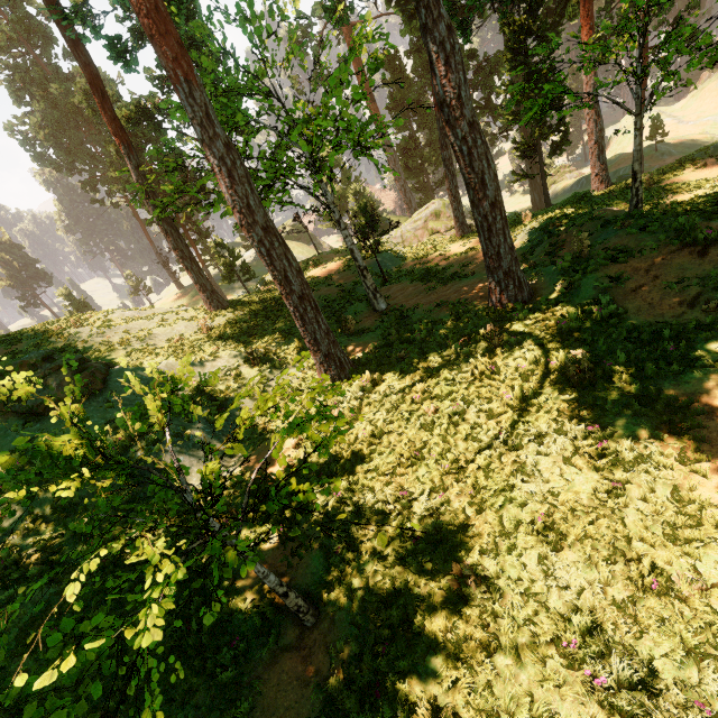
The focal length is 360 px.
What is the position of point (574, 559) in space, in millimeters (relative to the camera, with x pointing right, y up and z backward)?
(3222, -2987, -5355)

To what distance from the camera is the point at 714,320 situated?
25.3ft

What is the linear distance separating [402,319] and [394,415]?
6054mm

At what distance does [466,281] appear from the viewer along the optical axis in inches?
619

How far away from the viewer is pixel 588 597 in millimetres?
4914

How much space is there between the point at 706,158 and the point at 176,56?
29.2 metres

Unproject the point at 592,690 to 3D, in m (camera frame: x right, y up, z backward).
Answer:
(2.63, -3.73, -4.04)

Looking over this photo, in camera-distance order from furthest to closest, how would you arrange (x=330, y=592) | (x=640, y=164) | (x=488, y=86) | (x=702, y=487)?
(x=488, y=86), (x=640, y=164), (x=330, y=592), (x=702, y=487)

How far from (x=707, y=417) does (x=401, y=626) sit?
623 centimetres

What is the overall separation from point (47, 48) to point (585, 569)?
2867 inches

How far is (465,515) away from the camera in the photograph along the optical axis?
21.7ft

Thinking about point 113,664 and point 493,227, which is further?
point 493,227

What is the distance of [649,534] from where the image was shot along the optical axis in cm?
515

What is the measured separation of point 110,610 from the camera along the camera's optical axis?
6.75m

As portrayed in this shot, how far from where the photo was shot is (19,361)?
1140 cm

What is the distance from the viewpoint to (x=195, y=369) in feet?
46.3

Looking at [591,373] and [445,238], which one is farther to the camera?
[445,238]

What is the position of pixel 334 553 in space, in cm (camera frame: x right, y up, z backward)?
(-47, -383, -707)

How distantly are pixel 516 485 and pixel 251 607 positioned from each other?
17.7 ft

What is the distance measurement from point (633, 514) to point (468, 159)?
9.04 metres

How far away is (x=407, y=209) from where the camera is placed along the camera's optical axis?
45438 millimetres

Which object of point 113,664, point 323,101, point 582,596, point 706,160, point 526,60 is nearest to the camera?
point 113,664

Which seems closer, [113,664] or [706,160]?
[113,664]
